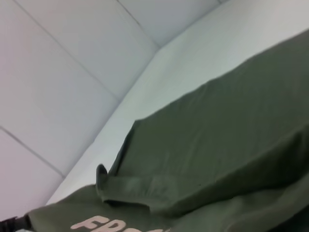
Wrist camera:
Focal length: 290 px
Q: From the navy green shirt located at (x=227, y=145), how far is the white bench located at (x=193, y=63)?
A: 0.461 m
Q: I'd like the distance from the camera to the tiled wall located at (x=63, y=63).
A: 1.108 m
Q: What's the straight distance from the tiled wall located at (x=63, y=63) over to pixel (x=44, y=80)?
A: 0.110 m
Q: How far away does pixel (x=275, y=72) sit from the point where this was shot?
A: 0.455 m
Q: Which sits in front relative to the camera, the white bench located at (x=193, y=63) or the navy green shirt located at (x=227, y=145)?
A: the navy green shirt
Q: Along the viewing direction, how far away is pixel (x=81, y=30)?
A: 1.194 m
